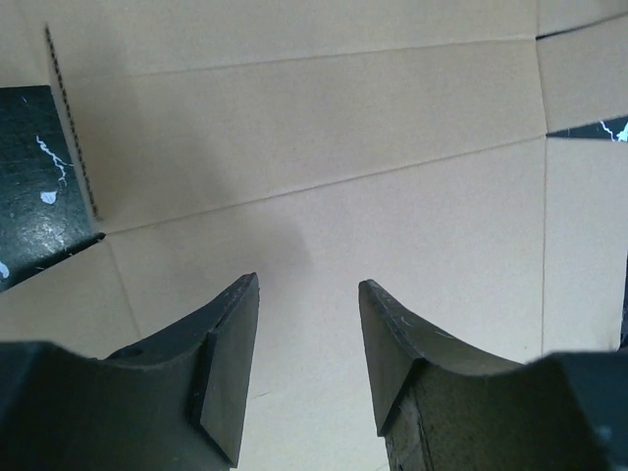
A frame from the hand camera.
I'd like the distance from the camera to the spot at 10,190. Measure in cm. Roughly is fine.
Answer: Approx. 15 cm.
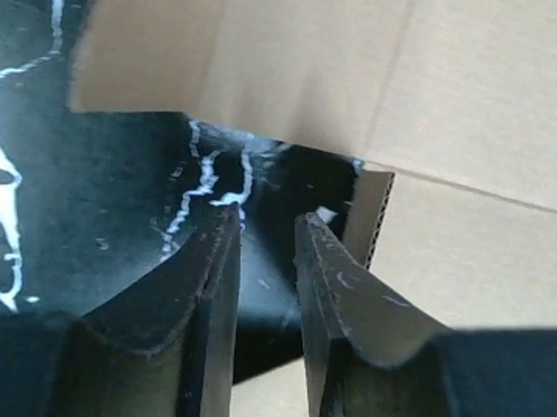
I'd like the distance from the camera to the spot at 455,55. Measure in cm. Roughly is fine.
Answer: Approx. 19 cm.
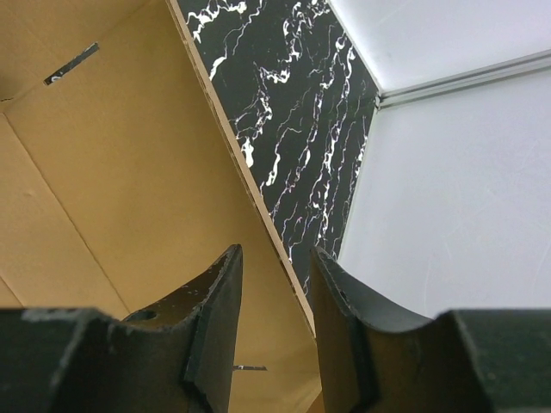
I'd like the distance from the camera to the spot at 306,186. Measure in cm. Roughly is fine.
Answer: Approx. 53 cm.
